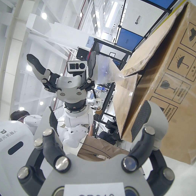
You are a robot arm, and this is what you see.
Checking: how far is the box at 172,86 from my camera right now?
13.4 centimetres

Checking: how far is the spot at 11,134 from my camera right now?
36.3 centimetres

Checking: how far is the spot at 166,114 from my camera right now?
14.5 centimetres

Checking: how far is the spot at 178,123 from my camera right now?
14.6 centimetres

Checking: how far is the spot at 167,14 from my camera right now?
205.9 centimetres

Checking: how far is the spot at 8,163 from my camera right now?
30.8 centimetres

